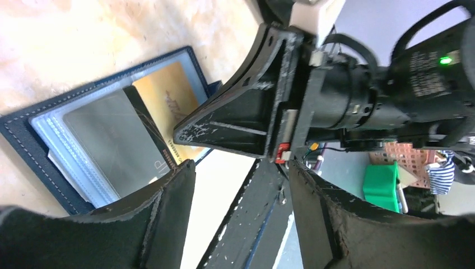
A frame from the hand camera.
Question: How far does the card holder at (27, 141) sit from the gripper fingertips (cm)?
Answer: 12.5

